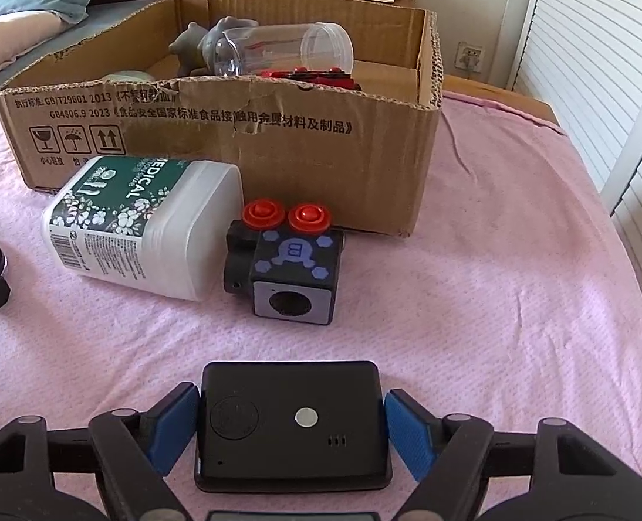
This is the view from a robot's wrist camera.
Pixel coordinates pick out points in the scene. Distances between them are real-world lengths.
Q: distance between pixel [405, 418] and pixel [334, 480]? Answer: 2.9 cm
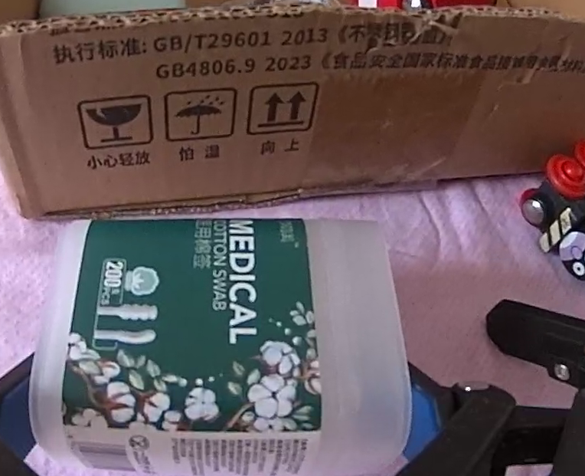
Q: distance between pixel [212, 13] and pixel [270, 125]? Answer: 4.3 cm
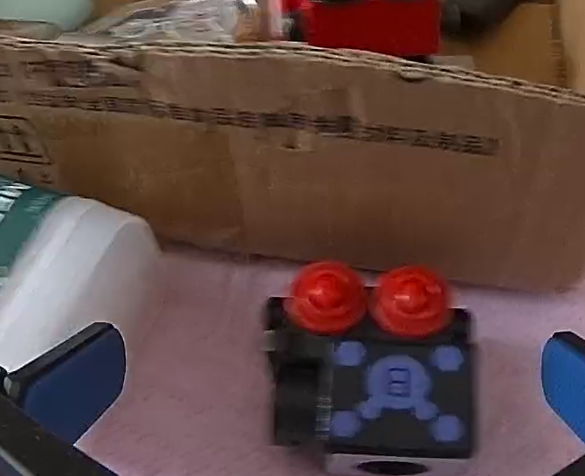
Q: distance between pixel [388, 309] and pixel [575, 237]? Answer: 5.2 cm
